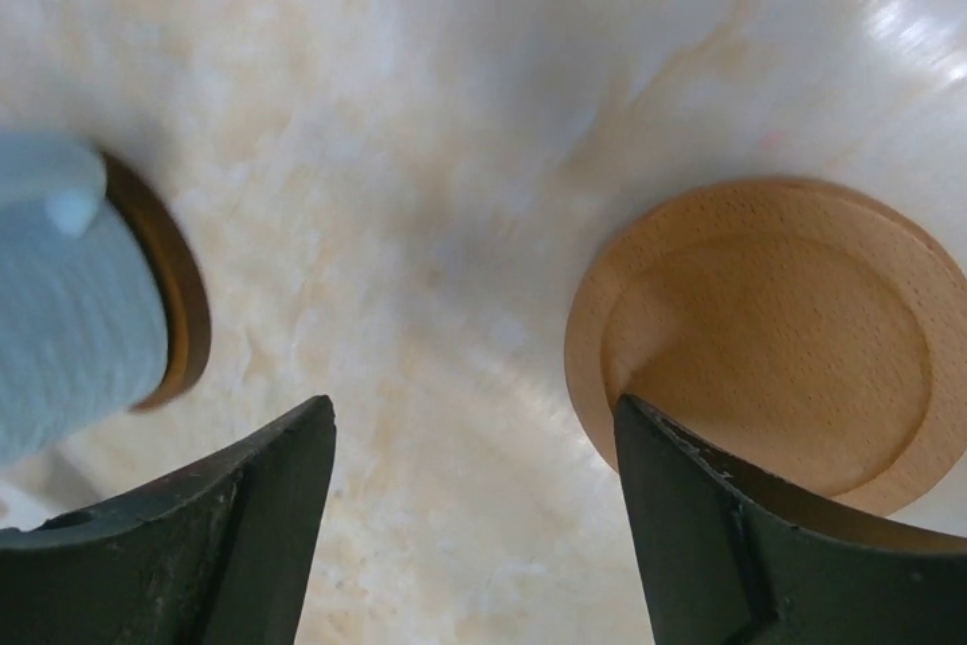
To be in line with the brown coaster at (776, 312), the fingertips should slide 6.7 centimetres right.
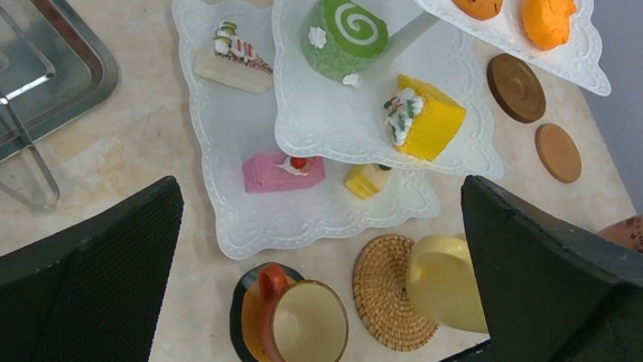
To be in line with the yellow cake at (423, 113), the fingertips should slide 7.0 centimetres right.
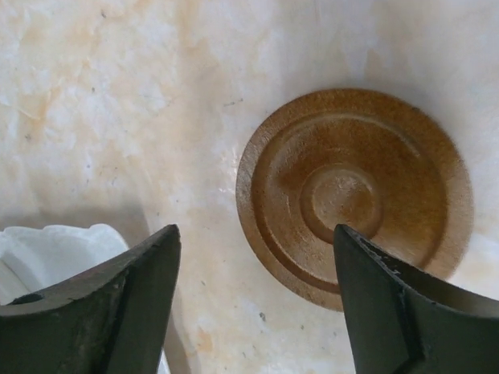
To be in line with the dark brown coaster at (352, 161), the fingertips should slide 4.4 centimetres right.
